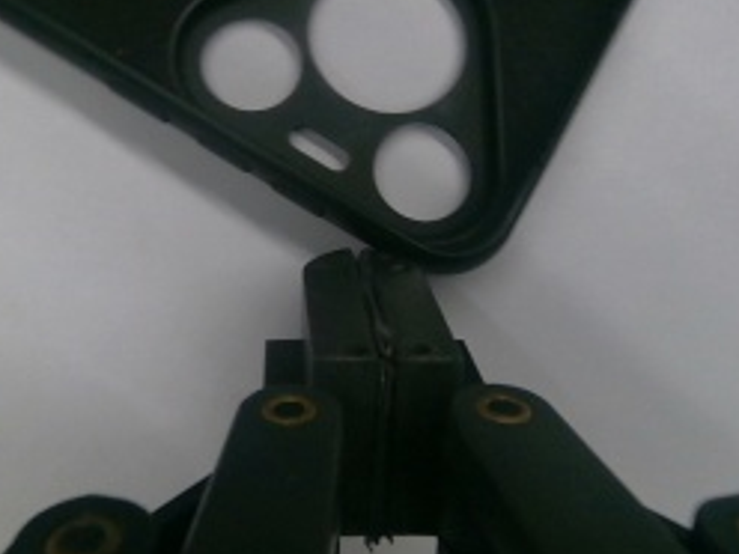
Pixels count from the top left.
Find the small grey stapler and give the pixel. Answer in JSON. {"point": null}
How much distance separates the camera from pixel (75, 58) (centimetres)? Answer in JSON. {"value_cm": 10}
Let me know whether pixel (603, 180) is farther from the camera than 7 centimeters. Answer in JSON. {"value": true}
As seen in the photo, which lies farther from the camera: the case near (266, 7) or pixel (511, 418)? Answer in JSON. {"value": "case near (266, 7)"}
